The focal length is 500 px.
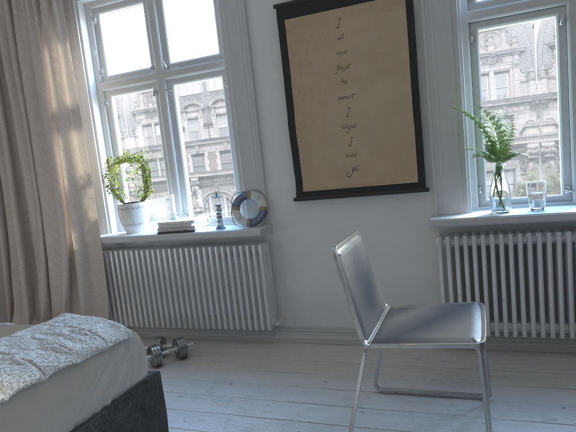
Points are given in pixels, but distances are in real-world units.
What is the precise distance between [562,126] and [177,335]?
2672 millimetres

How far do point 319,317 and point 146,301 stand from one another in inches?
47.5

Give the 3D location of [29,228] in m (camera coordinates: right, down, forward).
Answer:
(-1.84, 0.02, 3.55)

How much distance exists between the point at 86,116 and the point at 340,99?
1.82 m

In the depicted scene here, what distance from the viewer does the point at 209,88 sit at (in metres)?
3.26

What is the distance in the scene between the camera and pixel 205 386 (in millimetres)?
2632

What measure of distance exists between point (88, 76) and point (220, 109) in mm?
986

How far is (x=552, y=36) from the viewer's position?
8.34ft

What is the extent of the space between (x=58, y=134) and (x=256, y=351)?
6.24 ft

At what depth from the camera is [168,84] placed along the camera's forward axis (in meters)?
3.33

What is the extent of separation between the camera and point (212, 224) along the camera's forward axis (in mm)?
3353

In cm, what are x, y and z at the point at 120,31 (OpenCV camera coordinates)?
(-115, -133, 343)

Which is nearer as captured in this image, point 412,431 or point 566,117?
point 412,431

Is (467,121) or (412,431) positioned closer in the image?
(412,431)

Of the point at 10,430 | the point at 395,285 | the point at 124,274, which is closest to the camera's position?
the point at 10,430

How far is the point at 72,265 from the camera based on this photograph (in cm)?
344

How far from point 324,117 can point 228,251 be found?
100 centimetres

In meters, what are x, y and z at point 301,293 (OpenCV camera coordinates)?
(0.09, 0.43, 3.12)

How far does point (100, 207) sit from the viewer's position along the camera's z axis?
3541 millimetres

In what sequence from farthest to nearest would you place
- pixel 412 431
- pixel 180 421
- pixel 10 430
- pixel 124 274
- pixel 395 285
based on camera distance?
pixel 124 274 > pixel 395 285 > pixel 180 421 > pixel 412 431 > pixel 10 430

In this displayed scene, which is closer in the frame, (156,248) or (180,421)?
(180,421)

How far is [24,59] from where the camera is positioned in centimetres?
328

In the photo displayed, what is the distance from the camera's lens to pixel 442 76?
2.62m
